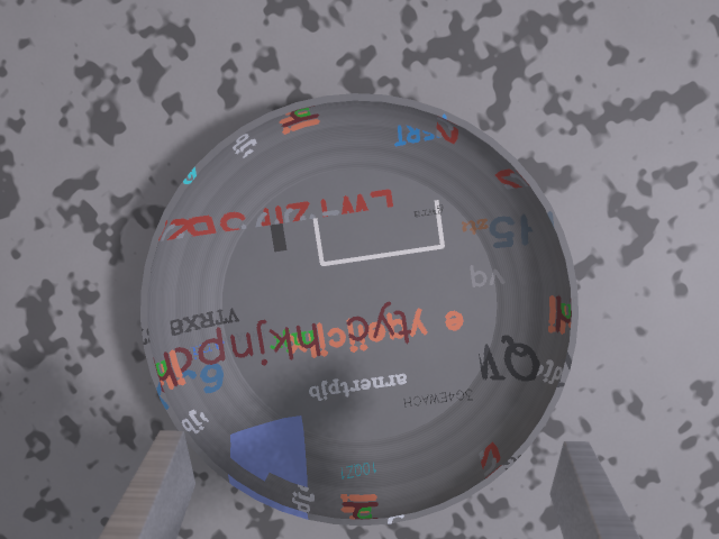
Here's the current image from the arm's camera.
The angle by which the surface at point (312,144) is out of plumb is 53 deg.
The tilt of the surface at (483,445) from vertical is 45 deg.
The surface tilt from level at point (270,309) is 0 deg.
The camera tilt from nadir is 6 deg.
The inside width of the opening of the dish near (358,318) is 10 centimeters.
